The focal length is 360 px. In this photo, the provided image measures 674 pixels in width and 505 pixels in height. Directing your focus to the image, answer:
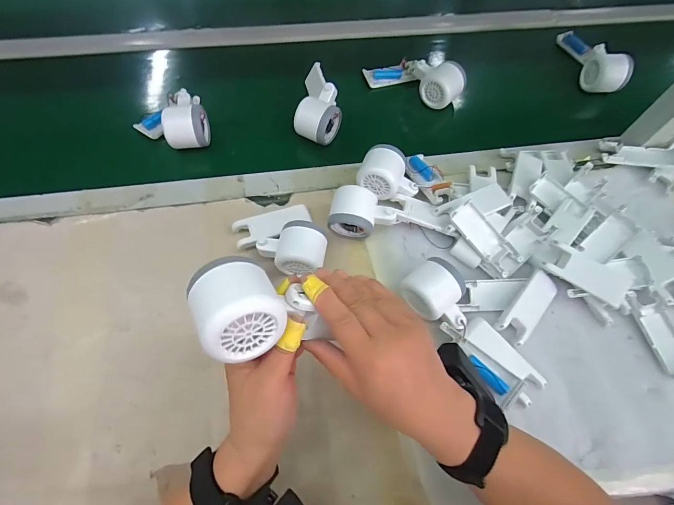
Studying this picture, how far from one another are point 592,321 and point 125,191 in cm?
63.8

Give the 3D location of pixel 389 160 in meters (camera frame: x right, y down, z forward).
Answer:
(0.069, -0.121, 0.469)

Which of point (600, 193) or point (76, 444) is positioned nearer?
point (76, 444)

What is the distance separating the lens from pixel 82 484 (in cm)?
34.8

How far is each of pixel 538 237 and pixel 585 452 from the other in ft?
0.788

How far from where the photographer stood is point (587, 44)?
2.079 feet

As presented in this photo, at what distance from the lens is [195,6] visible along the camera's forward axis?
2.884 ft

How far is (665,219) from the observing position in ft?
1.582

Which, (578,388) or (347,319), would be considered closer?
(347,319)

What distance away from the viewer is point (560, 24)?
2.183 feet

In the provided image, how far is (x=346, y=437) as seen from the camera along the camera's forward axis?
0.380 metres

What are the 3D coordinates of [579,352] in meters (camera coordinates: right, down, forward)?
(0.284, 0.118, 0.416)

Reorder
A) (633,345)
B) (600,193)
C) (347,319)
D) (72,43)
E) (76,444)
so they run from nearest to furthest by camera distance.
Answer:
1. (347,319)
2. (76,444)
3. (633,345)
4. (600,193)
5. (72,43)

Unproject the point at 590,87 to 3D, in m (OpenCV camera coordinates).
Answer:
(0.417, -0.271, 0.585)

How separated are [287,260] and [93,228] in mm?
266

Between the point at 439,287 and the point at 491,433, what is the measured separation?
0.537 feet

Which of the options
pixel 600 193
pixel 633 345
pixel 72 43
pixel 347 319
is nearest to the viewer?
pixel 347 319

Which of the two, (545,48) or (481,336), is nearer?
(481,336)

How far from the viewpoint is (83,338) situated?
40.4 centimetres

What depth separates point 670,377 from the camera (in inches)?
15.80

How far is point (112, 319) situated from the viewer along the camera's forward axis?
1.362 feet

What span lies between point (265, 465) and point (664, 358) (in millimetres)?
456

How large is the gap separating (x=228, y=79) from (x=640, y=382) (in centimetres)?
77.3
